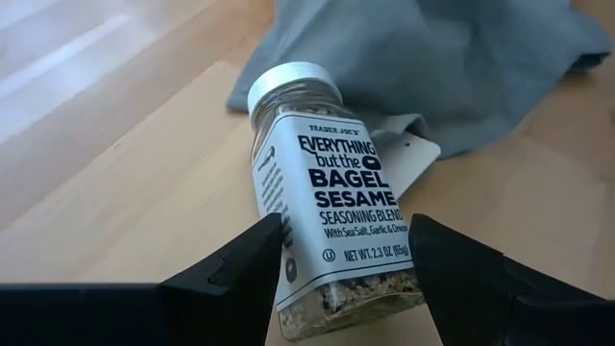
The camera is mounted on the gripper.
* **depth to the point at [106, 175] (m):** 0.153
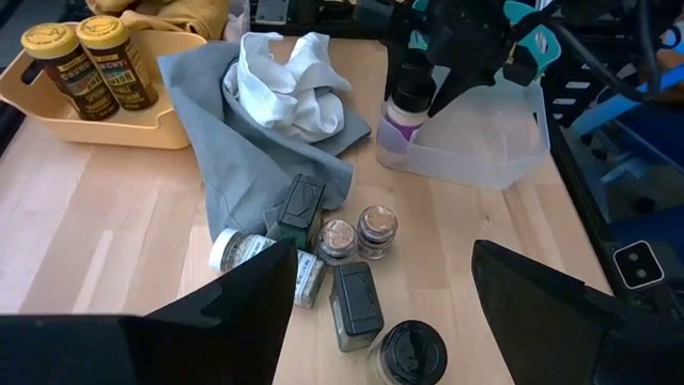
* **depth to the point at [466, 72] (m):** 0.288
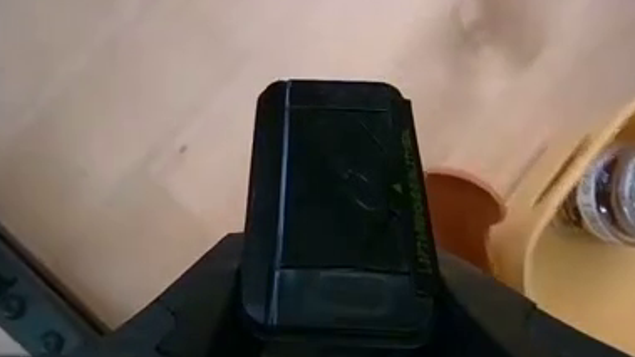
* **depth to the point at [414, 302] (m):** 0.078
